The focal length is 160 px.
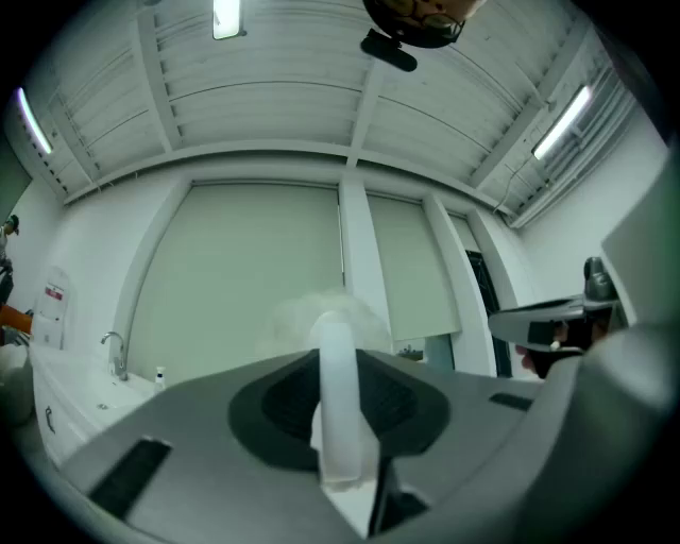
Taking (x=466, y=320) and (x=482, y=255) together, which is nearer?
(x=466, y=320)

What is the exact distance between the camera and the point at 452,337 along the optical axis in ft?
3.927

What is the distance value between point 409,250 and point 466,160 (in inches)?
59.62

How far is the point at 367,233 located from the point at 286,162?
99.4 cm

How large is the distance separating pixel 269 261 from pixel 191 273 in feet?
1.797

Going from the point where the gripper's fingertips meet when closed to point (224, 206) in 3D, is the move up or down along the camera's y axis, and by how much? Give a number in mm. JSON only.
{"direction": "up", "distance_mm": 608}

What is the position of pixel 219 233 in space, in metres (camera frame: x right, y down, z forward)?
(-0.880, -0.294, 1.014)

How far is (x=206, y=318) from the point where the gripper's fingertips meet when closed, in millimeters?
1044

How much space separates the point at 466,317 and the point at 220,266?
1.878 meters

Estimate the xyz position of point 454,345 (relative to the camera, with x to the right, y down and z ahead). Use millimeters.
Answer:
(1023, 646, 1159)

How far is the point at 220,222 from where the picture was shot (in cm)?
105.2

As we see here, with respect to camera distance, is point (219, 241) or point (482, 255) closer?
point (219, 241)

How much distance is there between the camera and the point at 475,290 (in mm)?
1053

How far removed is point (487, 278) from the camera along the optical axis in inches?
61.23

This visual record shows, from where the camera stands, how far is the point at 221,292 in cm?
85.2

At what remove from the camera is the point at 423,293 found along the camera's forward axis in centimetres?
116.2

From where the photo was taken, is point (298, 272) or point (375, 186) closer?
point (298, 272)

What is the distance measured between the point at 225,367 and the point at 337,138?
1932 millimetres

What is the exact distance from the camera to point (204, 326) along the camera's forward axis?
0.746 meters

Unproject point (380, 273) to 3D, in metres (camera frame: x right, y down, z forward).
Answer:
(0.266, 0.006, 0.977)

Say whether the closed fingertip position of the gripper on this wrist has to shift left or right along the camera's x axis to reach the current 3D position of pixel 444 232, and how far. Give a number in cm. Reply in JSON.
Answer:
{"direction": "right", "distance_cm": 103.2}

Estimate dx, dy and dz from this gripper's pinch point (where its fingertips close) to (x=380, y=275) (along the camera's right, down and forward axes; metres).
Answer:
(0.257, -0.035, 0.860)

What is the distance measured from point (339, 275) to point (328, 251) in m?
0.201

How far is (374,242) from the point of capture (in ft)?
3.523

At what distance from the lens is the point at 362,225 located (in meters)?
1.120
